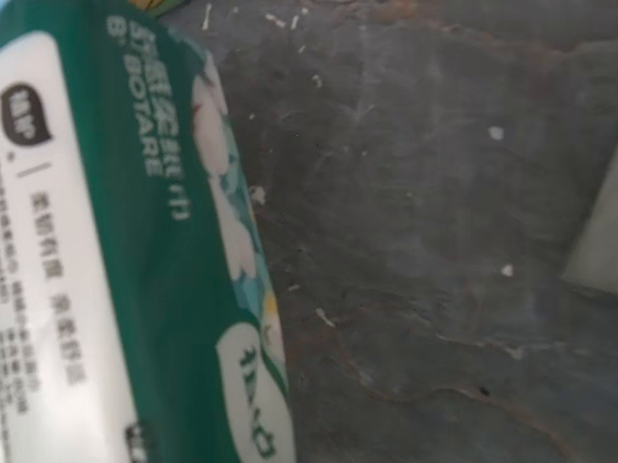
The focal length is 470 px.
- pixel (x=581, y=272) distance from lens: 15 centimeters
- pixel (x=60, y=168) depth: 5 centimeters
- pixel (x=567, y=3) range from camera: 16 centimeters
- sensor-to-pixel (x=267, y=192) distance: 15 centimeters
- pixel (x=281, y=305) distance from lens: 15 centimeters
